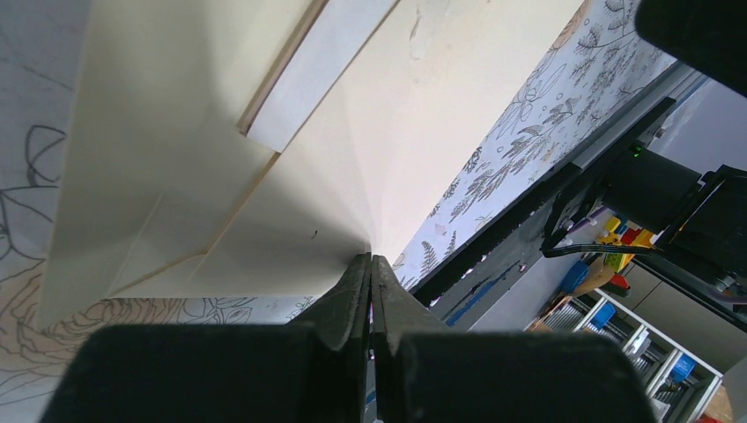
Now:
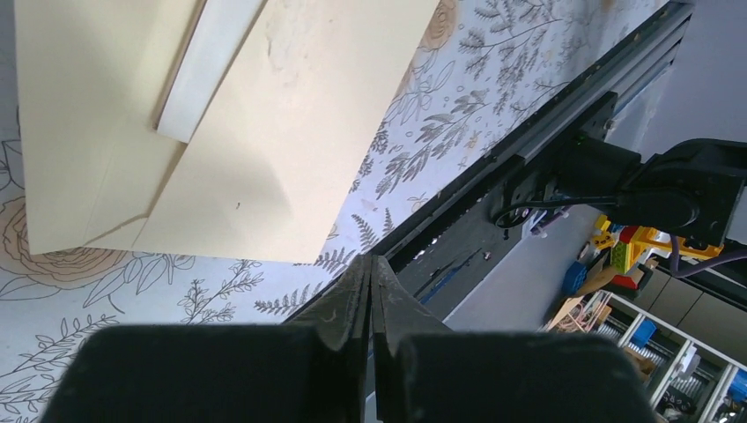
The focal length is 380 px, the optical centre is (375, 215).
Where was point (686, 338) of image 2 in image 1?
[641, 323]
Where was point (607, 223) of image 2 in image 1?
[617, 225]
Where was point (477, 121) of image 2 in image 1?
[560, 131]
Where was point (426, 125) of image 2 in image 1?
[517, 138]
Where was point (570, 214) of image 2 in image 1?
[592, 219]
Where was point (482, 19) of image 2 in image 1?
[607, 14]
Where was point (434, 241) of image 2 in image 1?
[484, 258]
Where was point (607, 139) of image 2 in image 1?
[650, 147]
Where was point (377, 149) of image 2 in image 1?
[467, 168]
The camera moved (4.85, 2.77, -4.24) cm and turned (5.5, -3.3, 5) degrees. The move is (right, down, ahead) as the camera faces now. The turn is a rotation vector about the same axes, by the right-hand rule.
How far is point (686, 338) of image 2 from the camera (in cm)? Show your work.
Same point in image 1: (641, 323)
Lens distortion: small
Without the rotation = (641, 323) rotated by (-5.5, 3.3, -5) degrees = (695, 343)
Parallax in x = 695 - 686 = 9 px, too small to triangulate
Estimated depth ~ 356.7 cm
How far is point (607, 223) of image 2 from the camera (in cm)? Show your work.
Same point in image 1: (617, 225)
Lens distortion: small
Without the rotation = (617, 225) rotated by (-5.5, 3.3, -5) degrees = (652, 240)
Parallax in x = 652 - 607 = 45 px
Pixels from centre = 652 - 375 = 277 px
Depth = (focal length * move right - pixels from centre * move ahead) / parallax = (380 * 4.85 - 277 * (-4.24)) / 45 = (1843 - (-1174.48)) / 45 = 3017.48 / 45 = 67.1 cm
